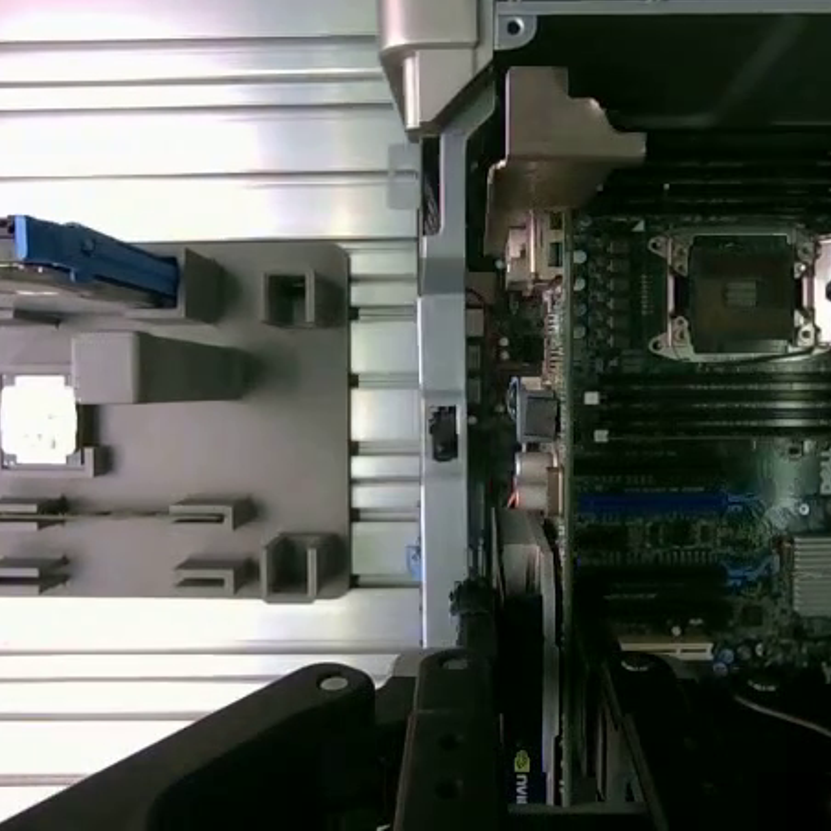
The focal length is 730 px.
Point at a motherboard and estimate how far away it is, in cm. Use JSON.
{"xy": [776, 390], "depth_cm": 40.3}
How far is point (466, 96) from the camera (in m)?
0.26
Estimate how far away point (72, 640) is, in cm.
43.0
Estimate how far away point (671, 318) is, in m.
0.40
